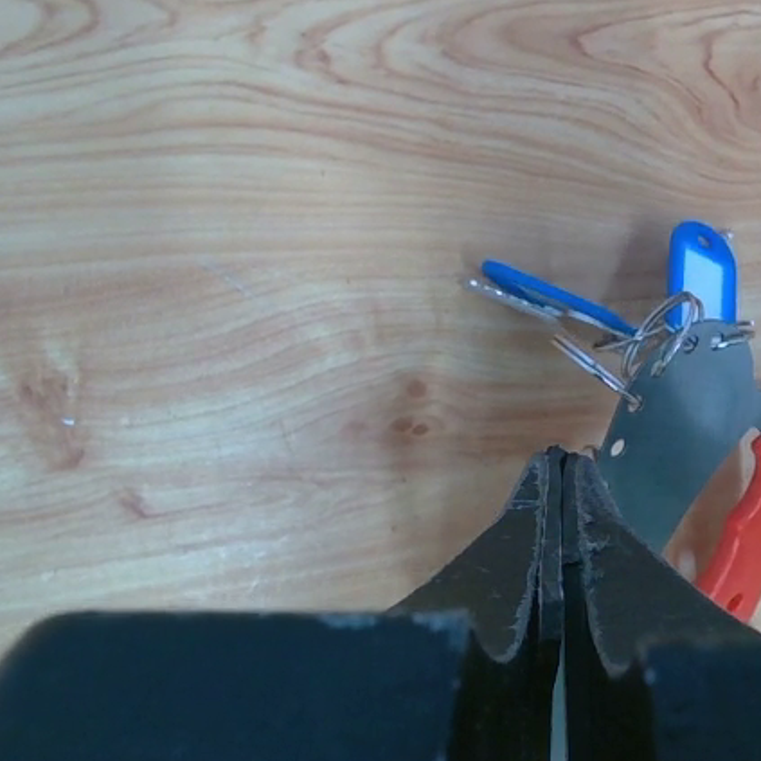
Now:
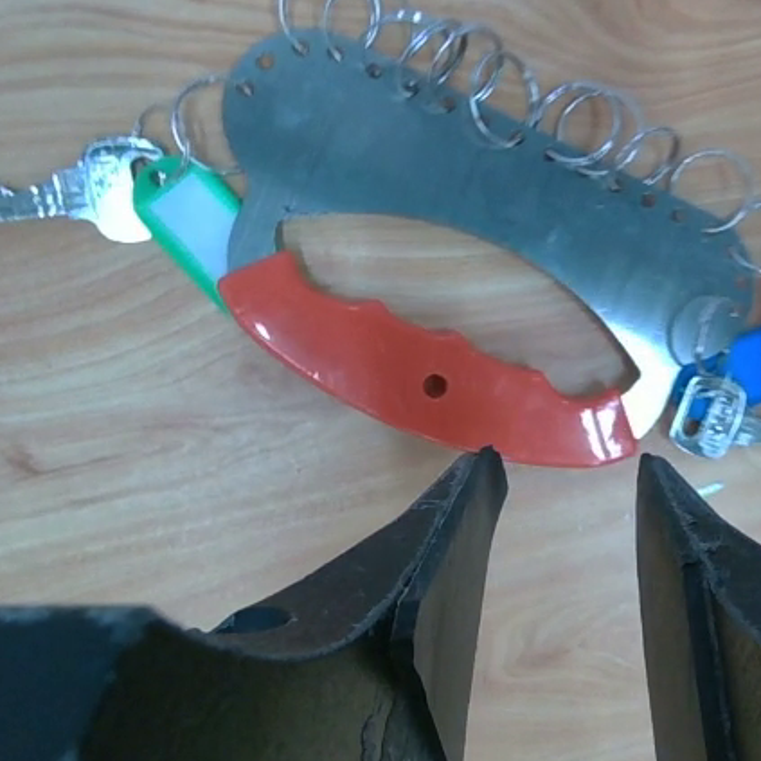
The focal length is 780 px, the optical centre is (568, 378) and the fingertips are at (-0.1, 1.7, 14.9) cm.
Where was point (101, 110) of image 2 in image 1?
[241, 176]
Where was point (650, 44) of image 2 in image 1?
[745, 145]
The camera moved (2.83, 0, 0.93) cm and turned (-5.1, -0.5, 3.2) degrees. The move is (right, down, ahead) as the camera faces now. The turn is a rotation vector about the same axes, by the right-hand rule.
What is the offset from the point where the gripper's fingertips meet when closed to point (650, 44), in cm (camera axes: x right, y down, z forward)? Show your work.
Same point in image 1: (745, 145)
Lens distortion: small
With the camera's turn undone = (745, 145) rotated by (5.1, 0.5, -3.2) degrees = (742, 56)
Disparity in x = 742 - 650 = 92 px
Pixels from centre = 742 - 568 = 174 px
Depth = (focal length · move right - pixels from centre · move ahead) / disparity = (780 · 2.83 - 174 · 0.93) / 92 = (2207.4 - 161.82) / 92 = 2045.58 / 92 = 22.2 cm
Right of the camera = (x - centre x) · depth / focal length = (650 - 568) · 22.2 / 780 = 2.3 cm
Down from the camera = (y - centre y) · depth / focal length = (44 - 378) · 22.2 / 780 = -9.5 cm
Offset = (right, down, depth) - fingertips = (2.3, -9.5, 22.2) - (-0.1, 1.7, 14.9) = (2.4, -11.2, 7.3) cm
Between the fingers? no
